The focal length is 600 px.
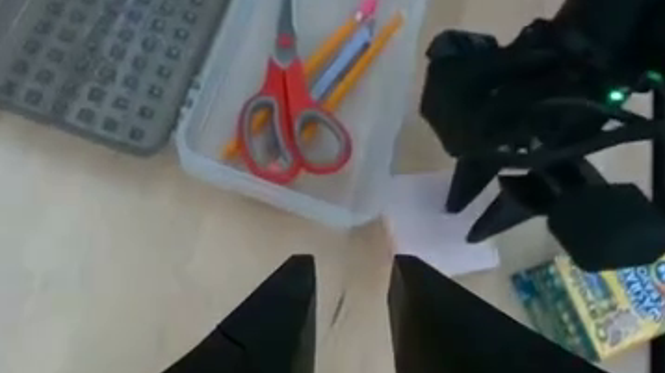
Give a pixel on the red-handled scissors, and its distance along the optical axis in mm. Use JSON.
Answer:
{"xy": [294, 99], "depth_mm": 428}

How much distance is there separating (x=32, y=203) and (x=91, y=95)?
0.081m

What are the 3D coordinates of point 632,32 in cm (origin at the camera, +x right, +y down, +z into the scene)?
(14.3, -7.4, 29.6)

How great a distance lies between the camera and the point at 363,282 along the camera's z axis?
15.65 inches

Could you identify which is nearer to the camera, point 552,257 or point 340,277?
point 340,277

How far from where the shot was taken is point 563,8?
326mm

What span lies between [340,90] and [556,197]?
0.573 ft

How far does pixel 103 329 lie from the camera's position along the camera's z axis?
0.336 metres

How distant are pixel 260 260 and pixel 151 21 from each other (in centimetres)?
18.8

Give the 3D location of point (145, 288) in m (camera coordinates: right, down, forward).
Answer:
(-0.112, 0.061, 0.353)

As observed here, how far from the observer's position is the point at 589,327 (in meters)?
0.407

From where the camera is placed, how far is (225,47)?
418 millimetres

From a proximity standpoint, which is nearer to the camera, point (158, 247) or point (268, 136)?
point (158, 247)

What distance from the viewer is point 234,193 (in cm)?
39.3

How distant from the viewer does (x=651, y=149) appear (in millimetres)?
531

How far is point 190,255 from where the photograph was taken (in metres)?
0.368

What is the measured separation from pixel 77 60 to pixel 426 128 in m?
0.255

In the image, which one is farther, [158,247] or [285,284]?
[158,247]
